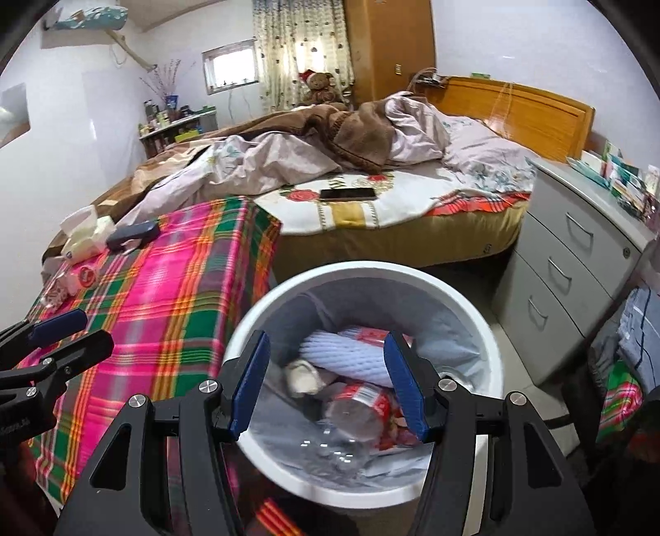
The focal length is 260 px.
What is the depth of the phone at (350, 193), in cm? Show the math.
True span ≈ 15.7 cm
Edge pixels: (319, 195), (375, 193)
Span in the image = √((375 - 319)² + (195 - 193)²) = 56 px
Distance from the camera = focal length · true span / span in the image = 260 · 15.7 / 56 = 72.9 cm
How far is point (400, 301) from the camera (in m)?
0.279
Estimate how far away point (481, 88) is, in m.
0.885
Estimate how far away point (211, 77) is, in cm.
182.2
